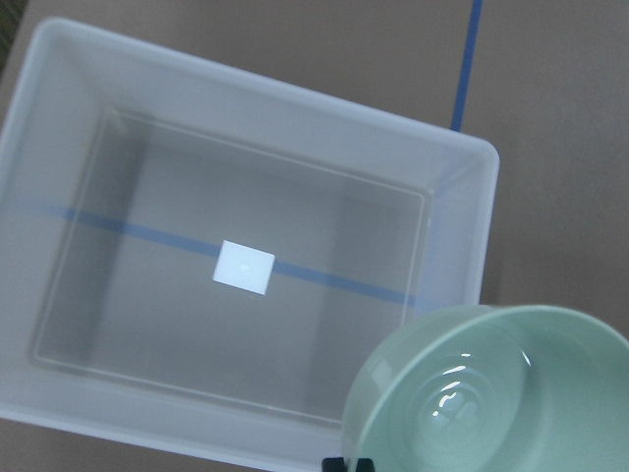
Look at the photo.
The distance from the camera to pixel column 92, row 92 is 14.9 in.
Measured from the camera, the farther of pixel column 151, row 147 and pixel column 597, row 385 is pixel column 151, row 147.
The camera is separated from pixel column 496, row 427 by 8.4 in.
The range from the camera to pixel column 600, row 307 is 16.9 in.
From the look of it, pixel column 559, row 145 is 17.6 in from the camera.
The straight-line distance between pixel column 587, row 414 and pixel column 559, row 145 is 12.7 in.
